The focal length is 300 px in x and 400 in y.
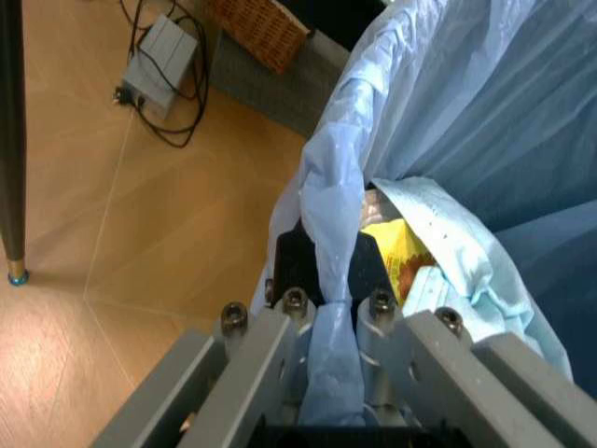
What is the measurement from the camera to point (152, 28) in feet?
3.009

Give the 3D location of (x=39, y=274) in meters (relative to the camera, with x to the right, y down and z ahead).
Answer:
(-0.565, 0.081, 0.662)

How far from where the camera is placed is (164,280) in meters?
0.786

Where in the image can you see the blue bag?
(326, 224)

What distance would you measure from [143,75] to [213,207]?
0.349 metres

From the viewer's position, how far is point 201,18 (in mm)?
1067

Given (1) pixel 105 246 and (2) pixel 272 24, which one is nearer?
(1) pixel 105 246

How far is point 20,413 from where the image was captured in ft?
1.937

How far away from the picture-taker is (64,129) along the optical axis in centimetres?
77.2

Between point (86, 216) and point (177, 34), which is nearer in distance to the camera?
point (86, 216)

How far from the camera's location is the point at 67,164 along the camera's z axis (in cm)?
75.0

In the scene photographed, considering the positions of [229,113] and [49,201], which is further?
[229,113]

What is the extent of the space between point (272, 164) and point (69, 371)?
27.88 inches

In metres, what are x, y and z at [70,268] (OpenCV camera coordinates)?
(-0.520, 0.074, 0.693)

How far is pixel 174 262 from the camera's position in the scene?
813 millimetres

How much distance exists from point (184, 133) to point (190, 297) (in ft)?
1.260

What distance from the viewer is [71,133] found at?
30.54 inches

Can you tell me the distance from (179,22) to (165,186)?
0.460 metres

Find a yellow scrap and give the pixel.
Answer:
[396, 245]
